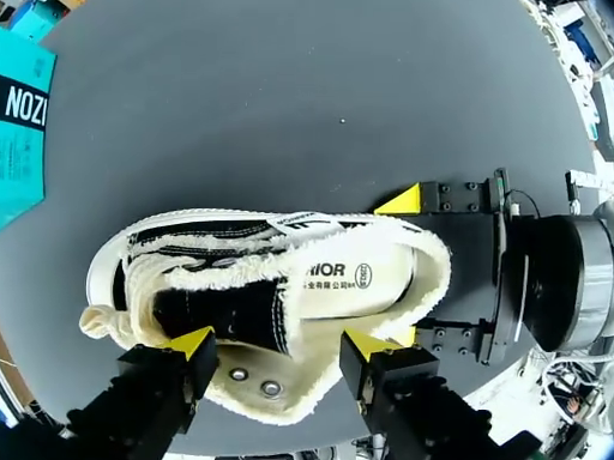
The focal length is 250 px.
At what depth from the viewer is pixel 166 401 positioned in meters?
0.05

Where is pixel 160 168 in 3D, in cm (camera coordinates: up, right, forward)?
(5.2, -11.7, 17.5)

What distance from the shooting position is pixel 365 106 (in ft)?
0.59

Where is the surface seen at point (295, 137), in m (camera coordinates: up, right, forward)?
(0.069, -0.007, 0.179)

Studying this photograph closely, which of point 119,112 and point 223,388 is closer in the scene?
point 223,388

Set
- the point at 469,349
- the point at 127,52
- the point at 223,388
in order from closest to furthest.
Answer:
the point at 223,388, the point at 469,349, the point at 127,52

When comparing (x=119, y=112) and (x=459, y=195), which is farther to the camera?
(x=119, y=112)

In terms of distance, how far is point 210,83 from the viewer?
0.17 metres

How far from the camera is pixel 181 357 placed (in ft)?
0.24

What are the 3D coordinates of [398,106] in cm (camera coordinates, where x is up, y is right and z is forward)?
(10.2, 7.7, 18.1)

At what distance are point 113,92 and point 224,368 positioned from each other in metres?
0.26

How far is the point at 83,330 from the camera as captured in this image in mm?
93

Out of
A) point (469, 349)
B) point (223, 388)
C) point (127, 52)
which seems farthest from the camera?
point (127, 52)

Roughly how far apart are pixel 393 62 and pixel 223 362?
252 mm

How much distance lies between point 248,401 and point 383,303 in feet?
0.35

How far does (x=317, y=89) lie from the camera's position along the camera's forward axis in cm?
17.7

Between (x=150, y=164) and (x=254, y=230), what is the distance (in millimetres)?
120

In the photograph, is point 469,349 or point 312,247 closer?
point 312,247

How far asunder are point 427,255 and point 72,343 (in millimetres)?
377

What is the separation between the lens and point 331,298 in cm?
16.2

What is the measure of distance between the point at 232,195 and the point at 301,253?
0.10 meters

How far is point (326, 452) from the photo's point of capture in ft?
2.61

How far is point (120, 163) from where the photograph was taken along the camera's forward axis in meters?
0.17
